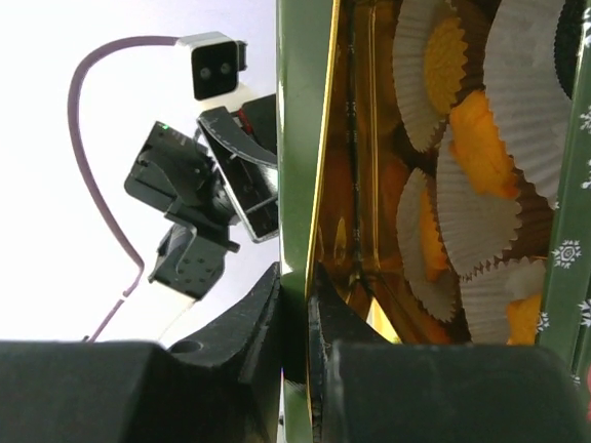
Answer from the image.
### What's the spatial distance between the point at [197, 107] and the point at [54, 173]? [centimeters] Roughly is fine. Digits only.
50

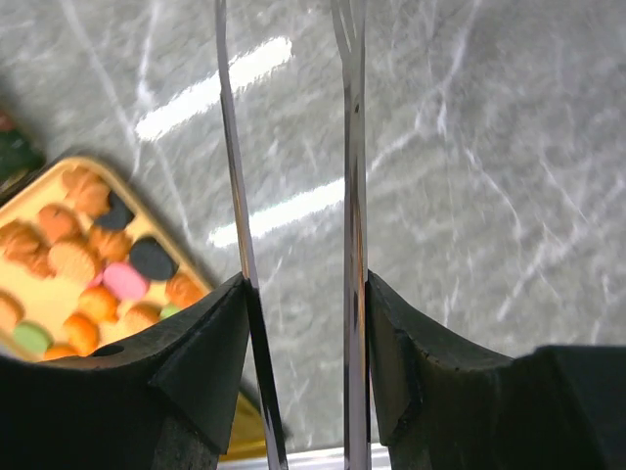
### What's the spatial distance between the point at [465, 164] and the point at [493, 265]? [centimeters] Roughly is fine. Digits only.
9

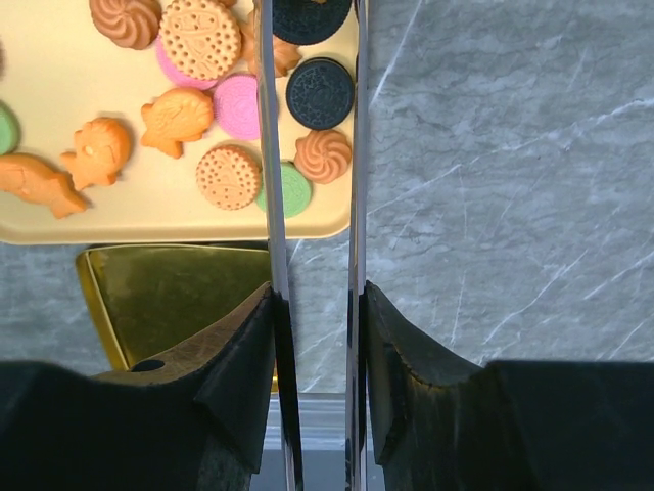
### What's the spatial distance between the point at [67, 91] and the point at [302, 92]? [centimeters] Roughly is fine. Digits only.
16

